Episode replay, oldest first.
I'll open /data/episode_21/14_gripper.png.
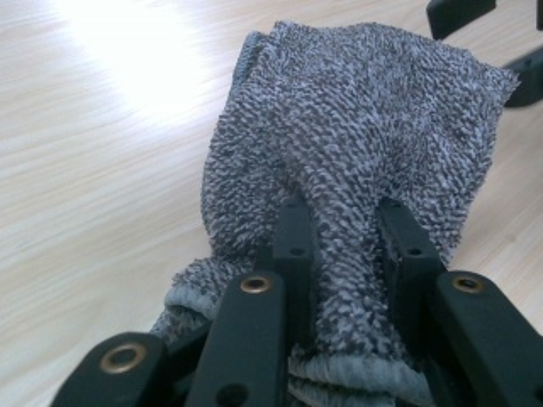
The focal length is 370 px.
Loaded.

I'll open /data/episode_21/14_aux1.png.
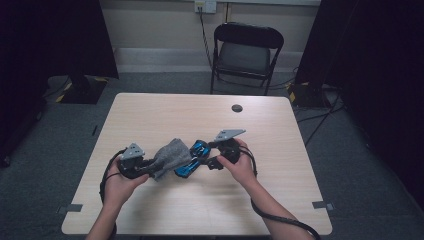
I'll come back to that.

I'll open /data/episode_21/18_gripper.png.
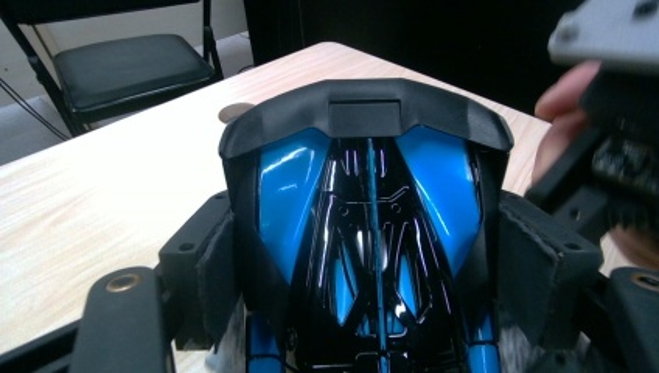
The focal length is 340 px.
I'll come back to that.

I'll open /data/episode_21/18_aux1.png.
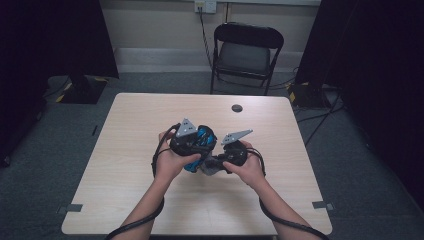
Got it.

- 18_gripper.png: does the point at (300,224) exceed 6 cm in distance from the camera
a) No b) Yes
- b) Yes
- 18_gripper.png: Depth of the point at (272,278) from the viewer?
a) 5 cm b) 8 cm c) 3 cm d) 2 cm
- b) 8 cm
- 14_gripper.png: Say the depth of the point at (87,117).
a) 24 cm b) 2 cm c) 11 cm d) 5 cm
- a) 24 cm
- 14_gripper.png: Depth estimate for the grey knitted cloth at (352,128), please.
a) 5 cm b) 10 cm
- b) 10 cm
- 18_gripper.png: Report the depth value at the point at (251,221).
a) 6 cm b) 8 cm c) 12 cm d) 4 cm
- b) 8 cm
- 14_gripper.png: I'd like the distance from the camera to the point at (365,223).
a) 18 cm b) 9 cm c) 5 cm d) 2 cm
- b) 9 cm
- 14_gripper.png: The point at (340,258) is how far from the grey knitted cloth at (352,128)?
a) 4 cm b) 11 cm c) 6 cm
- a) 4 cm
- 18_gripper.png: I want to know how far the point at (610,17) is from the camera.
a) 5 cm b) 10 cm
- b) 10 cm
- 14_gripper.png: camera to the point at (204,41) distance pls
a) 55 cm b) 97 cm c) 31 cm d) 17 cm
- c) 31 cm
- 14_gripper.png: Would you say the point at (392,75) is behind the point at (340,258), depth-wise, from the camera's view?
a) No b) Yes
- b) Yes
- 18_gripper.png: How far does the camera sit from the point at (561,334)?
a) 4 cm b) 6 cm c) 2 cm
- b) 6 cm
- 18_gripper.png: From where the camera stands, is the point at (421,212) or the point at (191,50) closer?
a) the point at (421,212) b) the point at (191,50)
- a) the point at (421,212)
